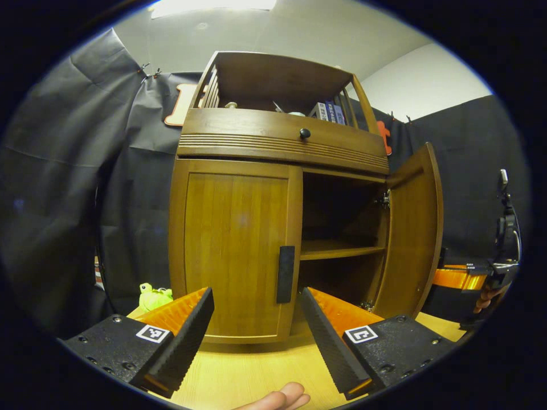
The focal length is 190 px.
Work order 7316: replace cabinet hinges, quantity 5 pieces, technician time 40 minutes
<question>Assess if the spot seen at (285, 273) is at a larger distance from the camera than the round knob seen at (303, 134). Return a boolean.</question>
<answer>False</answer>
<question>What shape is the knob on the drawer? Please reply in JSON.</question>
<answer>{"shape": "round"}</answer>
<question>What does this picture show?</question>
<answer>It shows a fisheye view of a wooden cabinet with one door open, seen from behind a pair of black and orange gripper jaws.</answer>
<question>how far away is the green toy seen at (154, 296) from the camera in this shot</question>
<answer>0.346 m.</answer>
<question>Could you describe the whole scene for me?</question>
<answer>A brown wooden cabinet stands on a pale wooden surface, with its right door open to show shelving inside and its left door closed. Black gripper jaws with orange inner faces reach in from the bottom, and a bright green toy sits to the left. Dark sheets hang behind the cabinet, and part of a person's hand shows at the bottom edge.</answer>
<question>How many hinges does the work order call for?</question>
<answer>5 pieces</answer>
